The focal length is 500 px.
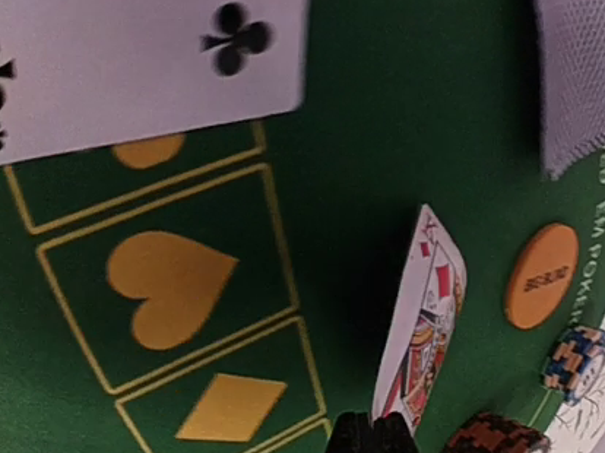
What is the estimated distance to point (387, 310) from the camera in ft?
0.502

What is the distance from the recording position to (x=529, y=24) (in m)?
0.142

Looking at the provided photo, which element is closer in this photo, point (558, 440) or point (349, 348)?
point (349, 348)

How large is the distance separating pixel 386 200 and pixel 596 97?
0.103 m

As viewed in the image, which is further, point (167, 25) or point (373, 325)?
point (373, 325)

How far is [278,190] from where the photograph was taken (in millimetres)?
118

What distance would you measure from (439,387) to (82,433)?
0.132 m

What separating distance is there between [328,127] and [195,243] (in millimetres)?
42

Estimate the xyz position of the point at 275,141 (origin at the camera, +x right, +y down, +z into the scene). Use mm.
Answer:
(-6, -19, 113)

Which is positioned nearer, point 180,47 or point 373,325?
point 180,47

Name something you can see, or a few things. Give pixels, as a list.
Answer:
- face card (423,319)

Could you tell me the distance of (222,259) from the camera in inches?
4.61

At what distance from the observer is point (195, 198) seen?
4.25 inches

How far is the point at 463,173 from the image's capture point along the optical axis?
0.489ft

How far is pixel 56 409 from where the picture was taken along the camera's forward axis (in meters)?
0.108

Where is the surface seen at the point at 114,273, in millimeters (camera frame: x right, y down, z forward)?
(-41, 11, 105)

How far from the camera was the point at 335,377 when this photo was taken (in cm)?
15.2

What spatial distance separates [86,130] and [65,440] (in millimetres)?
79
